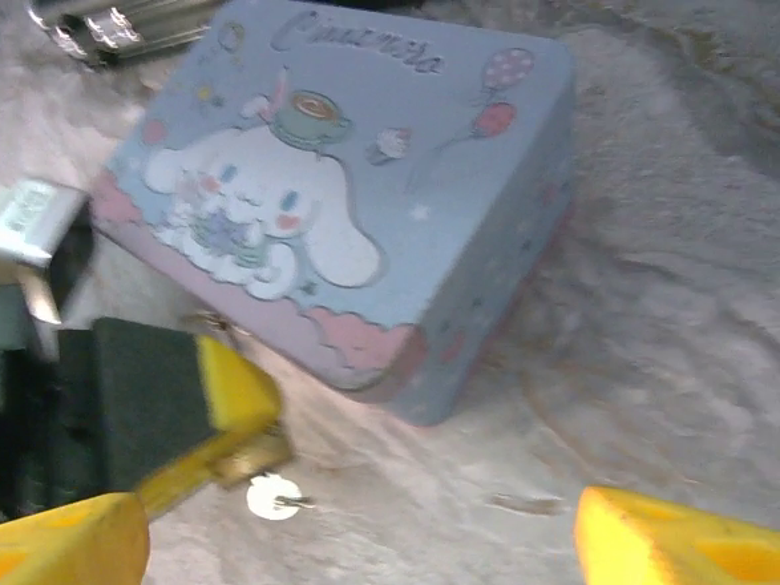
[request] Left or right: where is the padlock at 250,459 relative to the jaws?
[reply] left
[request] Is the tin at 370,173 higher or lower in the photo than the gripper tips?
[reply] Higher
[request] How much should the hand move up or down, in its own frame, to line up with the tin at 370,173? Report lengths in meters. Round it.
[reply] up by 0.04
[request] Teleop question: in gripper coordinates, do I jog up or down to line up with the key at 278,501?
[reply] down
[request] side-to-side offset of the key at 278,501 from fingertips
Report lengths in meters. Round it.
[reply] left by 0.03
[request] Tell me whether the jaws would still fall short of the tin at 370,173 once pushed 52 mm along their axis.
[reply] Yep
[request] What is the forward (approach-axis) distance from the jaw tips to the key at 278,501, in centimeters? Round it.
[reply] 10
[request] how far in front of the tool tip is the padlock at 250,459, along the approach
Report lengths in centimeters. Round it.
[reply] 8
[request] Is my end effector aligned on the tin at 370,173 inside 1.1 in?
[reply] Nope
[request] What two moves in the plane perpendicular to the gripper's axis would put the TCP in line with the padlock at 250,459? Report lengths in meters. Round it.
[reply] left by 0.04, then down by 0.05
